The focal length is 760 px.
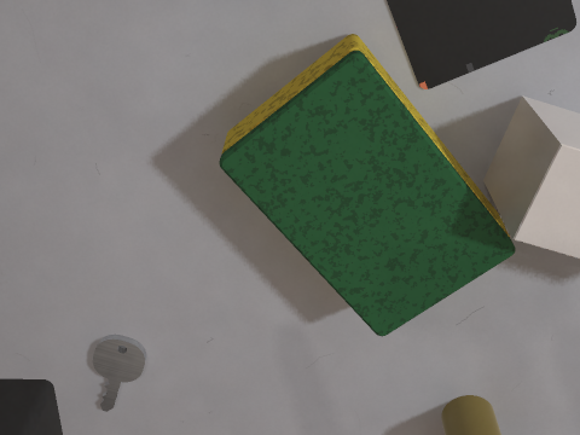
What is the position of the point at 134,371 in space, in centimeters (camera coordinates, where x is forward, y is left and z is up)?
(31.5, 6.4, -6.4)

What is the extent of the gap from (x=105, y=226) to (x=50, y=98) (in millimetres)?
52

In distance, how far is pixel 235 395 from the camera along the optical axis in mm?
323

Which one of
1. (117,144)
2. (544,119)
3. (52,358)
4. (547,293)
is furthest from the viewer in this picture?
(52,358)

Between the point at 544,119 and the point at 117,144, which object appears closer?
the point at 544,119

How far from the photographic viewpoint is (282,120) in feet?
0.780

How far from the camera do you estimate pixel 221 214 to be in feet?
0.933

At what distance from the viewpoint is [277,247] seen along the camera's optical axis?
29.0 cm

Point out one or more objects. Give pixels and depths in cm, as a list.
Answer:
- key (117, 364): 31.3 cm
- sponge (365, 189): 24.8 cm

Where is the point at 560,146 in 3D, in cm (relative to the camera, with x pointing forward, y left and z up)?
(22.1, -7.8, 2.0)

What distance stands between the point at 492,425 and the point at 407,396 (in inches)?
1.41

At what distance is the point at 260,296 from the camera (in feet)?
0.986

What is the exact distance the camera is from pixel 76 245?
29.2cm

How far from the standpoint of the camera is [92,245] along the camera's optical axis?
0.292 m

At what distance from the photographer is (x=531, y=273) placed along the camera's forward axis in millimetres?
293

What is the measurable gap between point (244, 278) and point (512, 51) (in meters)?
0.128

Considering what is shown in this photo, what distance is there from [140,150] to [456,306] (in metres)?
0.135
